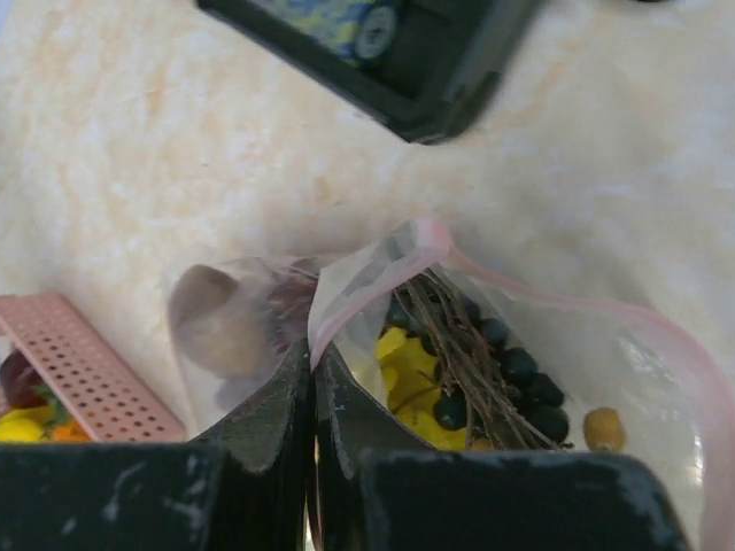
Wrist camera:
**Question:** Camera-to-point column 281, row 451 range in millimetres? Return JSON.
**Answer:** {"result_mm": 70}

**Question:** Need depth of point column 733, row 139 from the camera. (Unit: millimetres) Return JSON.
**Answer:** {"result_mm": 231}

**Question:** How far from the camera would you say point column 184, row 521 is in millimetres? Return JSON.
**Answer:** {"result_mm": 29}

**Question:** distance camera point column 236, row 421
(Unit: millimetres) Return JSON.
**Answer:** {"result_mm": 83}

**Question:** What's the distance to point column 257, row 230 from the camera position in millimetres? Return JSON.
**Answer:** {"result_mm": 390}

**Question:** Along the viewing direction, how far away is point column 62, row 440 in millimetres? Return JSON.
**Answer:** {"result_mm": 445}

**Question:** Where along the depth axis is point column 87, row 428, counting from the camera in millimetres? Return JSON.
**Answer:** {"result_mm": 423}

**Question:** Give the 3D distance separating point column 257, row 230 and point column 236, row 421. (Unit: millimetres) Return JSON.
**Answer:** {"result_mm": 320}

